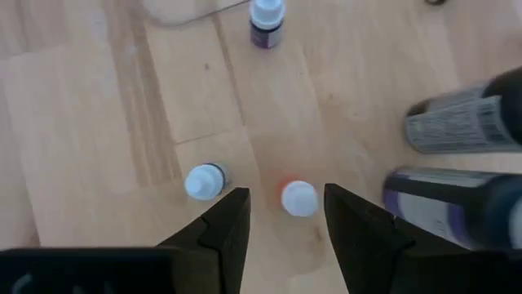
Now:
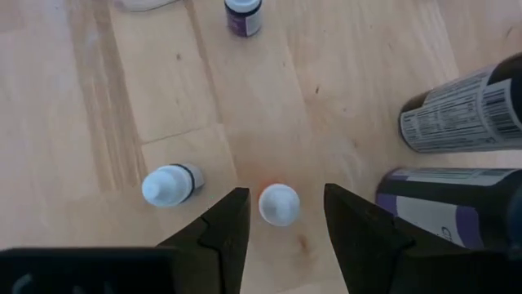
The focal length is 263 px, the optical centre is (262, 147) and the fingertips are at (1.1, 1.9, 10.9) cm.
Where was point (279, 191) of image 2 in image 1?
[298, 187]
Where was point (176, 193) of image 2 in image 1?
[213, 189]
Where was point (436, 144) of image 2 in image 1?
[437, 147]
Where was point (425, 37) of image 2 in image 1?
[429, 48]
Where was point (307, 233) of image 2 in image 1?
[320, 224]
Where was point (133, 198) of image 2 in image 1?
[168, 192]
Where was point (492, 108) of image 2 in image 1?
[484, 118]
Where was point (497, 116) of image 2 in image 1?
[489, 125]
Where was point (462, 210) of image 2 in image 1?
[452, 208]
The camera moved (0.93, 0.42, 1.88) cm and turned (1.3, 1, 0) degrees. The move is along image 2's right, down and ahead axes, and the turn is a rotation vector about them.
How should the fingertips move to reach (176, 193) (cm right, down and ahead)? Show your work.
Match in image 1: (213, 189)
Lens distortion: small
Without the rotation = (213, 189) rotated by (-1.3, -1, 0) degrees = (208, 195)
Shift in x = 208 - 176 = 32 px
Pixels from centre = 208 - 262 = -54 px
Depth = (focal length · move right - pixels from centre · move ahead) / shift = (263 · 0.93 - (-54) · 1.88) / 32 = (244.59 - (-101.52)) / 32 = 346.11 / 32 = 10.8 cm
Right of the camera = (x - centre x) · depth / focal length = (176 - 262) · 10.8 / 263 = -3.5 cm
Down from the camera = (y - centre y) · depth / focal length = (193 - 147) · 10.8 / 263 = 1.9 cm
Offset = (right, down, depth) - fingertips = (-3.5, 1.9, 10.8) - (1.1, 1.9, 10.9) = (-4.6, 0.0, -0.1) cm
If I closed now, would that point be between the fingertips? maybe
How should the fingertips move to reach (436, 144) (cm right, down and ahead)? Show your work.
Match in image 1: (437, 147)
Lens distortion: small
Without the rotation = (437, 147) rotated by (-1.3, -1, 0) degrees = (430, 153)
Shift in y = 153 - 144 = 9 px, too small to triangulate
Estimated depth ≈ 12.7 cm
Right of the camera = (x - centre x) · depth / focal length = (436 - 262) · 12.7 / 263 = 8.4 cm
Down from the camera = (y - centre y) · depth / focal length = (144 - 147) · 12.7 / 263 = -0.1 cm
Offset = (right, down, depth) - fingertips = (8.4, -0.1, 12.7) - (1.1, 1.9, 10.9) = (7.3, -2.0, 1.8) cm
If I closed now, would that point be between the fingertips? no
